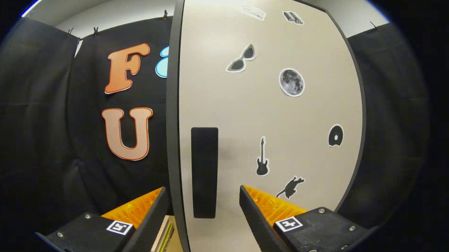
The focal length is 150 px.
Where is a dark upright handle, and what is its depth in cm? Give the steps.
Position in the image: (204, 172)
Endpoints: (191, 173), (217, 173)
Span in the image = 217 - 191 = 26 px
Physical span ≈ 3.0 cm
Depth = focal length × physical span / span in the image = 150 × 3.0 / 26 = 17.3 cm
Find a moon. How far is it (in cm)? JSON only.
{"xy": [291, 82], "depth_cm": 18.2}
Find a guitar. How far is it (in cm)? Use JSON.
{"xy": [262, 157], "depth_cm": 18.8}
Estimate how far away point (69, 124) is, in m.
0.713
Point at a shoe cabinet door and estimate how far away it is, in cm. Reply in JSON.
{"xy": [267, 123], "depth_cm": 18.5}
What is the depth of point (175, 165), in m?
0.185
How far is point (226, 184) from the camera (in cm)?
18.9
